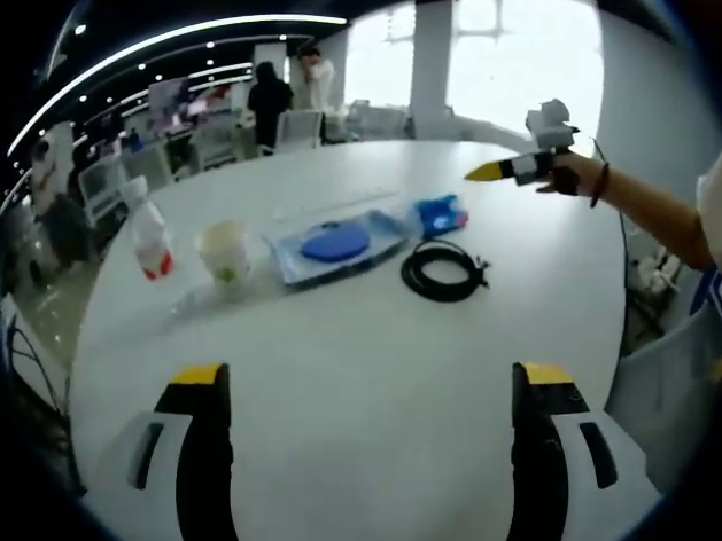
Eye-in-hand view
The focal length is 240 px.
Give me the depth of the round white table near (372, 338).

0.244 metres

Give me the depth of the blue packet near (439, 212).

0.410 metres

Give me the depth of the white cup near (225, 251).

0.232 metres

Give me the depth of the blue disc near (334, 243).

0.356 metres

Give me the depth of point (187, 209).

0.492 metres

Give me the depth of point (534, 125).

0.219 metres

